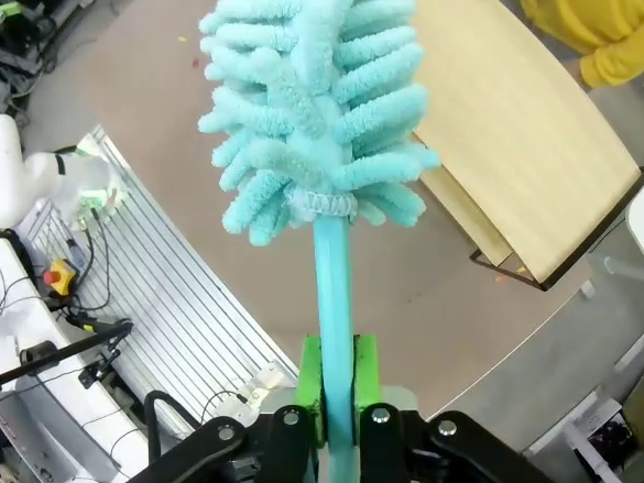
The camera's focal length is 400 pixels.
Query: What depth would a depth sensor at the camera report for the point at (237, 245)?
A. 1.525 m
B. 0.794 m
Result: B
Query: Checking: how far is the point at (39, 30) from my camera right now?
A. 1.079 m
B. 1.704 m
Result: B
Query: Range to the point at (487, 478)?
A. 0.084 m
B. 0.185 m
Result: A
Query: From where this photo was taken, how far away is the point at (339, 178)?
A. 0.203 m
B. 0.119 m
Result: B
